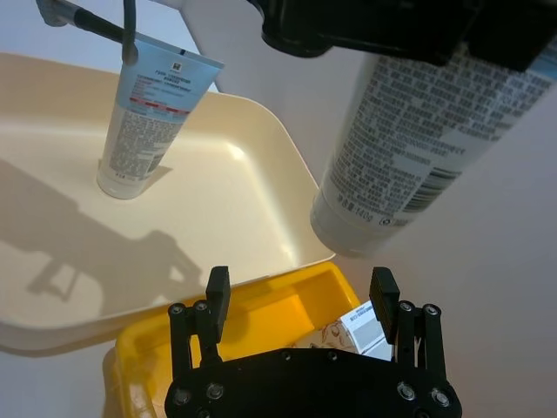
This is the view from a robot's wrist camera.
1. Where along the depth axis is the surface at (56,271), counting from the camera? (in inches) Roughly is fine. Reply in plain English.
Approximately 11 inches.
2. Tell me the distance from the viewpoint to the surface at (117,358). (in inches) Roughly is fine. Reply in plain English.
I'd say 9 inches.
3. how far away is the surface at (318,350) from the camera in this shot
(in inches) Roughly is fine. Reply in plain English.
Approximately 4 inches.
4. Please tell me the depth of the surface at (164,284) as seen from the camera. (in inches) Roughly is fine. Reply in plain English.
Around 13 inches.
